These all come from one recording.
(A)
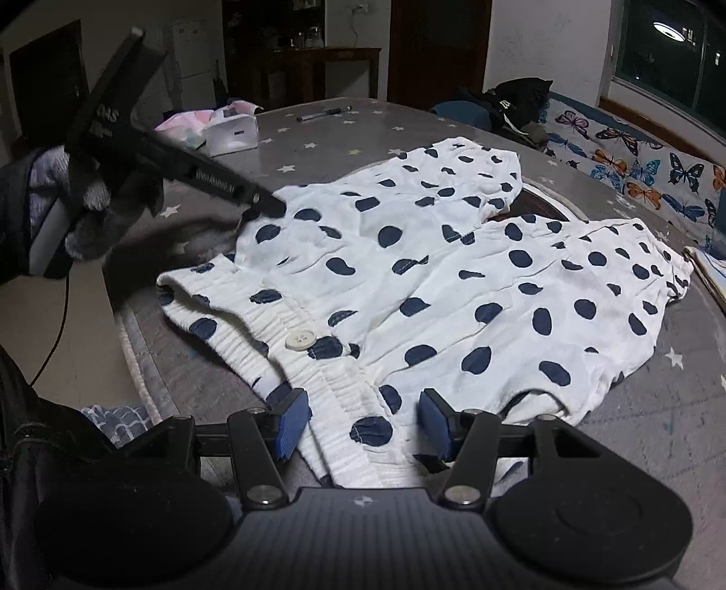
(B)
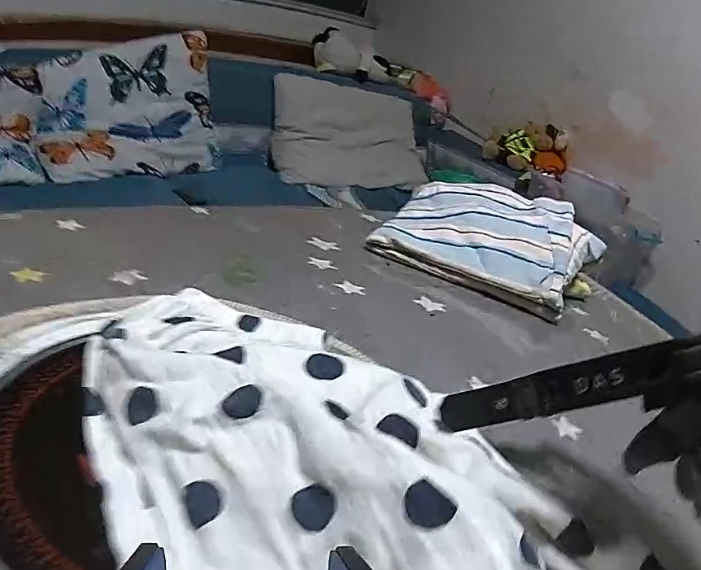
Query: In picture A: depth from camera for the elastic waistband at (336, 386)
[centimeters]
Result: 15 cm
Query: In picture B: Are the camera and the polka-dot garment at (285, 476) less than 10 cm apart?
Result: no
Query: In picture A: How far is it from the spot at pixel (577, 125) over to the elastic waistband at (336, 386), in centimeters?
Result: 195 cm
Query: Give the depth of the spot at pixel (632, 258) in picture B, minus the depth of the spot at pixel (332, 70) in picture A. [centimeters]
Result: -72 cm
